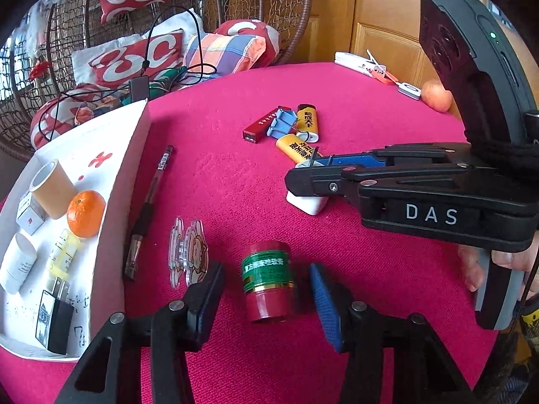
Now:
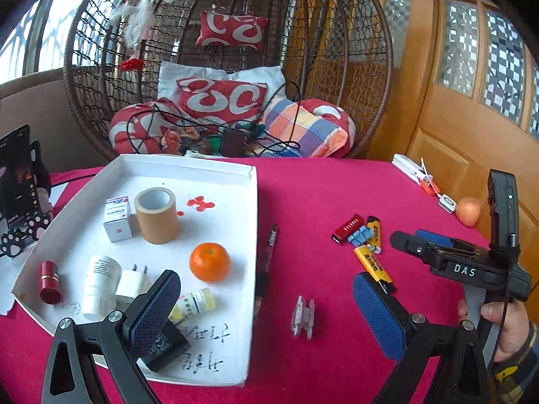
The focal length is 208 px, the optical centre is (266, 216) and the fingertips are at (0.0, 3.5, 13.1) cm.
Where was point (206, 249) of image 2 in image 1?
[77, 200]
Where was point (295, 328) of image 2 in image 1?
[171, 268]
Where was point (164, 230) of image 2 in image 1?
[60, 200]
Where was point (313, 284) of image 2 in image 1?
[213, 200]
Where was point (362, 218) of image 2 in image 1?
[289, 109]
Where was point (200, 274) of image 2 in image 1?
[73, 228]
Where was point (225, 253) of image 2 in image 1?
[98, 196]
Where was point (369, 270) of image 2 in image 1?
[298, 160]
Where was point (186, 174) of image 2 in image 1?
[87, 139]
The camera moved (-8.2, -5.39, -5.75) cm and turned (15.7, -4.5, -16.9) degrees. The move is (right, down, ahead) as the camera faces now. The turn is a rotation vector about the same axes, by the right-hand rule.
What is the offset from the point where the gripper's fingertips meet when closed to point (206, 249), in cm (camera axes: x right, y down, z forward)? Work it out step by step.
In image 1: (77, 200)
Lens distortion: too large to triangulate
Depth ~ 19.1 cm
Right of the camera ~ -5.7 cm
Down from the camera ~ 3.1 cm
Offset = (right, down, depth) - fingertips = (-5.7, 3.1, 19.1) - (0.0, 3.5, 13.1) = (-5.7, -0.4, 6.0) cm
Between the fingers? no
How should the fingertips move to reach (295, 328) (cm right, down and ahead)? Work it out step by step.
In image 1: (171, 268)
Lens distortion: too large to triangulate
Depth ~ 16.6 cm
Right of the camera ~ 2.6 cm
Down from the camera ~ 10.0 cm
Offset = (right, down, depth) - fingertips = (2.6, 10.0, 16.6) - (0.0, 3.5, 13.1) = (2.6, 6.5, 3.5) cm
Between the fingers? no
